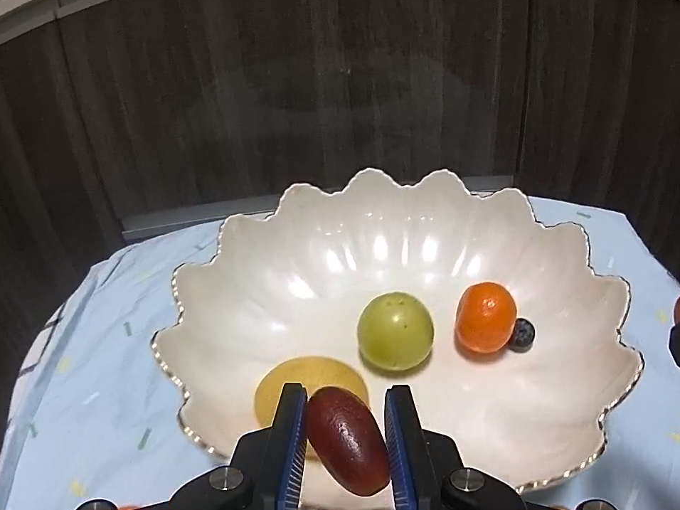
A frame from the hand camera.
Find the depth of the dark red oval fruit at (344, 437). (Unit: mm) Roughly is fine. Approximately 107 mm.
how wide would u say the green fruit at (395, 324) is
(Unit: mm) Roughly is fine. Approximately 46 mm.
Depth comparison between the white scalloped bowl and the green fruit at (395, 324): which is farther? The white scalloped bowl.
Tell me the distance from the viewpoint to the light blue cloth. (Unit: mm) Roughly is fine. Approximately 250 mm.
